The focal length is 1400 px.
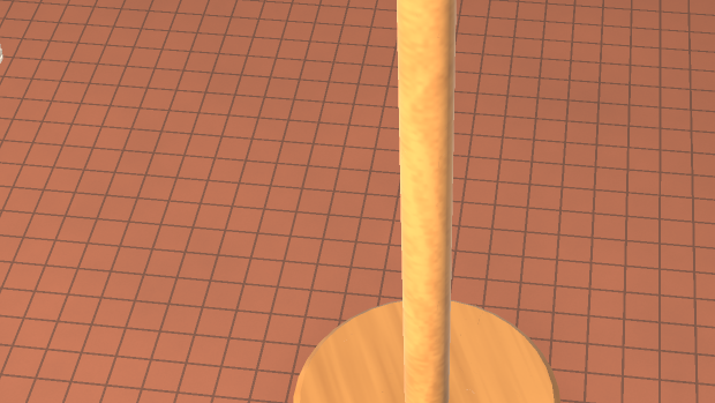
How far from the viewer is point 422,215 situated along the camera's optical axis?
487 mm

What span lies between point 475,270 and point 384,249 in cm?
4.4

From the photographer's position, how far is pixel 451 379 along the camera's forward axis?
1.926ft

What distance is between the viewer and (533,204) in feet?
2.207

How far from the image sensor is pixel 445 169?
0.474 meters

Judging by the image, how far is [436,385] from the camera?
1.838ft

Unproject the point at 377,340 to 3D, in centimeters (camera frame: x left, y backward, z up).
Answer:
(-0.9, -60.3, -5.9)

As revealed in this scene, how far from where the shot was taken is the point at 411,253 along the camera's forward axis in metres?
0.505

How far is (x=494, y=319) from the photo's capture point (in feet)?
1.995

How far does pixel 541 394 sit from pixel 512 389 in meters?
0.012

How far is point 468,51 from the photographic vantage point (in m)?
0.752

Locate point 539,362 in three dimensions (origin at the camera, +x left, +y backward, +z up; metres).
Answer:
(-0.077, -0.591, -0.068)

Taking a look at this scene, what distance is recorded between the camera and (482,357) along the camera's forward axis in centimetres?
59.4

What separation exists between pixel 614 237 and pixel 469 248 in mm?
68

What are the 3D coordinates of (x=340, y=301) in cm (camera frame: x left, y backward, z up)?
(0.8, -63.6, -4.5)
